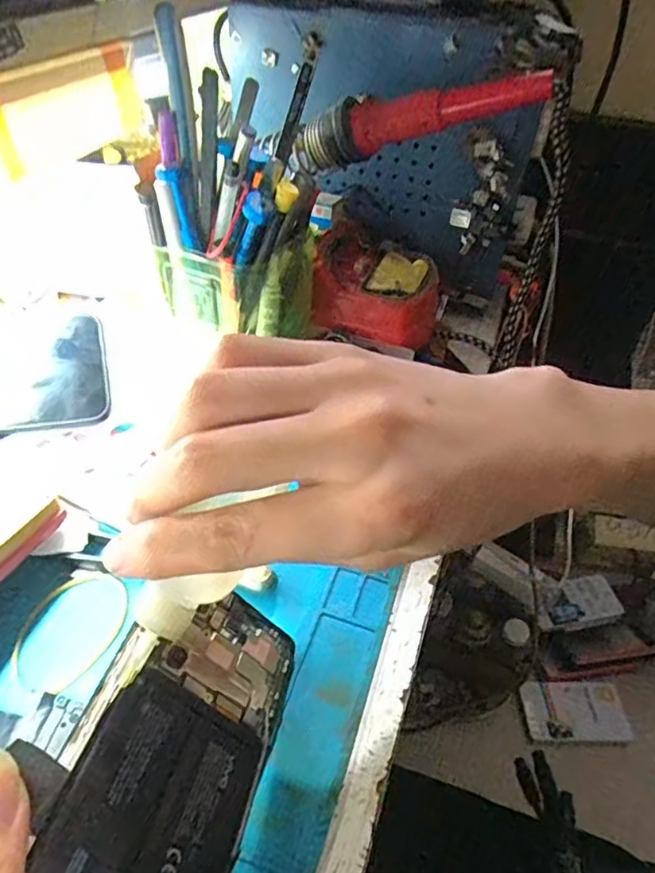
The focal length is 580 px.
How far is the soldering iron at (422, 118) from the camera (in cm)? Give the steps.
Opposite edges: (291, 155), (553, 70)
Real size parallel to the image plane ≈ 16.2 cm
Size in pixels = √((553 - 291)² + (155 - 70)²) = 275 px
Depth = focal length × real size / size in pixels = 580 × 16.2 / 275 = 34.2 cm
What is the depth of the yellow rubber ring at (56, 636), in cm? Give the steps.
Opposite edges: (119, 579), (21, 687)
Real size parallel to the image plane ≈ 6.8 cm
Size in pixels = √((119 - 21)² + (687 - 579)²) = 146 px
Depth = focal length × real size / size in pixels = 580 × 6.8 / 146 = 27.0 cm
